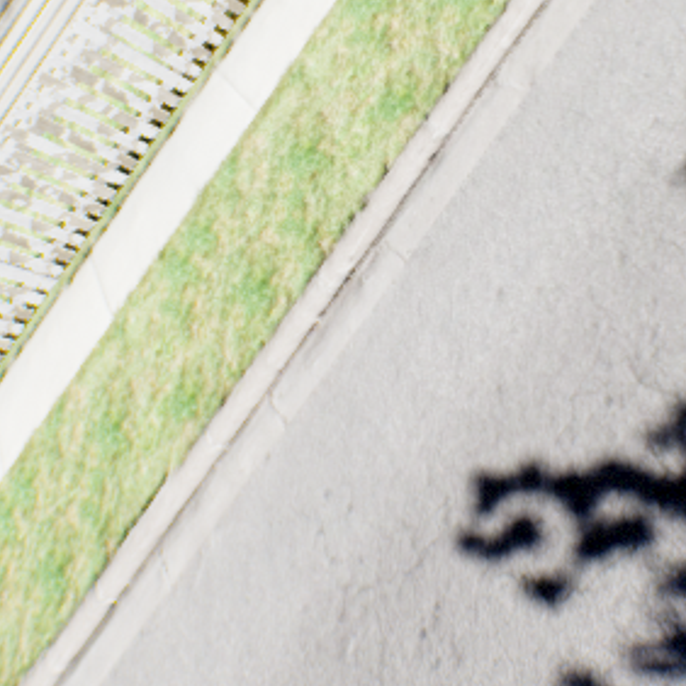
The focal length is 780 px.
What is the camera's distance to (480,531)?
13.6ft

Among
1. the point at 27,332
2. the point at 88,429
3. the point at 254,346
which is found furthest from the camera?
the point at 27,332

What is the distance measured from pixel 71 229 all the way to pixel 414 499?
529cm

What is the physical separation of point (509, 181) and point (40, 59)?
7.59 metres

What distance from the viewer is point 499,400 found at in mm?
4226

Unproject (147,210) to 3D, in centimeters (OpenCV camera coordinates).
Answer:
(-182, -130, 749)

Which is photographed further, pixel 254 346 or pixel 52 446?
pixel 52 446

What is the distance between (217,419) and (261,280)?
1.00 m

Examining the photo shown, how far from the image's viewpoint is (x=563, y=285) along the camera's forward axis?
13.4 ft

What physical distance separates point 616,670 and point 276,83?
500 cm

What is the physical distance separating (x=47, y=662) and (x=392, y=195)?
13.5 feet

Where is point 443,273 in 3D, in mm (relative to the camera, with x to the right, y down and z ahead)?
(627, -441, 4738)

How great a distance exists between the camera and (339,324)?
531 cm

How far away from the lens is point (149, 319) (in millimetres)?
6839

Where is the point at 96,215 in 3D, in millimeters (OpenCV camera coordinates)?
(-2574, -1414, 8493)

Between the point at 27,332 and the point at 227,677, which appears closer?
the point at 227,677

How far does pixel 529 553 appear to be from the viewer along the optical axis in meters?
3.91

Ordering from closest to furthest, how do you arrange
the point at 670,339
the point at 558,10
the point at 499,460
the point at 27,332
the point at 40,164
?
the point at 670,339
the point at 499,460
the point at 558,10
the point at 40,164
the point at 27,332

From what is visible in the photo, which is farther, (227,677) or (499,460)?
(227,677)

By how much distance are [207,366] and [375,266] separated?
159cm

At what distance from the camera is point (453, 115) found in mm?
4913

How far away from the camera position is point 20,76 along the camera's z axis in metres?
9.82

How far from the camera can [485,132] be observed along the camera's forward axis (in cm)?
478
